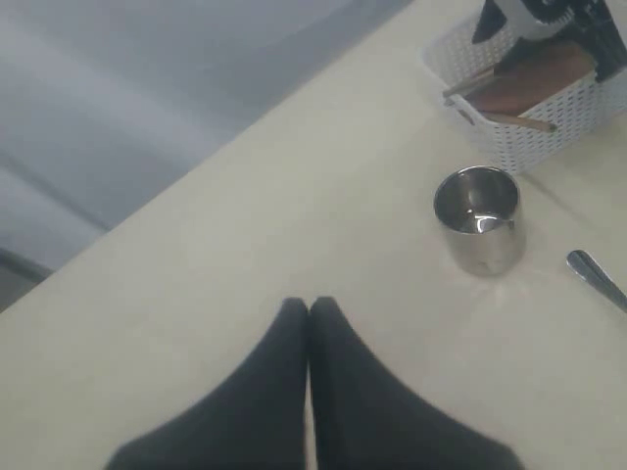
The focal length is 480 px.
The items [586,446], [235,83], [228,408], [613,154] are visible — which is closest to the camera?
[228,408]

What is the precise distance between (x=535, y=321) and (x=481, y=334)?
42mm

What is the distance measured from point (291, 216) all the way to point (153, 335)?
0.529 ft

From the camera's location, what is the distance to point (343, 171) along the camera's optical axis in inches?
19.20

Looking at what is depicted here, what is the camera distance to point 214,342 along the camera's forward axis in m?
0.392

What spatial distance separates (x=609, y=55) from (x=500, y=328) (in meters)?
0.223

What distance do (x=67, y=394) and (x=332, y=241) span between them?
242 mm

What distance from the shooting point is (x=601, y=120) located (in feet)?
1.505

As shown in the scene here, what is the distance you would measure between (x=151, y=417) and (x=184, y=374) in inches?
1.47

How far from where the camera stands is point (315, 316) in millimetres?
106

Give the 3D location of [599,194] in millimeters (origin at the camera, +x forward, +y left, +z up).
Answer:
(422, -249, 16)

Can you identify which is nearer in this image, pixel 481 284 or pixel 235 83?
pixel 481 284

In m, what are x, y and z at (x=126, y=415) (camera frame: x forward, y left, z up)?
(0.351, 0.133, -0.146)

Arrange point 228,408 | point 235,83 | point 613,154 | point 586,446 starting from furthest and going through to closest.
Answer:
point 235,83 → point 613,154 → point 586,446 → point 228,408

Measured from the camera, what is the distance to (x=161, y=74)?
611mm

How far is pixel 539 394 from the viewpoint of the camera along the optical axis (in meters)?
0.338

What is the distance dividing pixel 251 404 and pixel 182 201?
1.510ft

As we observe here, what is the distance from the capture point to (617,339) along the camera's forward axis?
355mm

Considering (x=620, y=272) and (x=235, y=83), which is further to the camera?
(x=235, y=83)

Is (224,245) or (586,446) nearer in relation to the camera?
(586,446)

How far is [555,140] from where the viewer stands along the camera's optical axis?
439 mm

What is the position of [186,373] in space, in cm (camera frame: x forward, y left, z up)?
(37.3, 9.6, -12.3)

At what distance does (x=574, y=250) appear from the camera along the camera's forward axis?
0.395 metres
